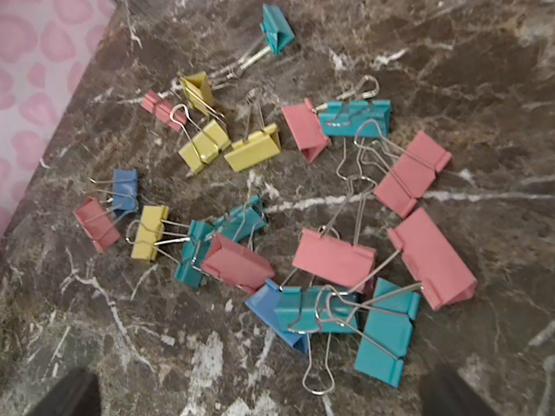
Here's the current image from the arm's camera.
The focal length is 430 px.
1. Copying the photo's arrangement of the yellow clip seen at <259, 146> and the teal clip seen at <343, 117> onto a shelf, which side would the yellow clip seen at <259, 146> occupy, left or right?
Left
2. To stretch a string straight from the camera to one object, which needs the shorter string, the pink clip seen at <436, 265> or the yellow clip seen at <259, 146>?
The pink clip
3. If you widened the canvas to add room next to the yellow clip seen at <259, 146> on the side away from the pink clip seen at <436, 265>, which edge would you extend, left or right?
Left
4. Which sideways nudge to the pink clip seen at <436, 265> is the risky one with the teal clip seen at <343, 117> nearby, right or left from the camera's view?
Left
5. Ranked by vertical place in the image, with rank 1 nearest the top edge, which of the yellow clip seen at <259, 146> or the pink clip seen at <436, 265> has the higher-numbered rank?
The pink clip
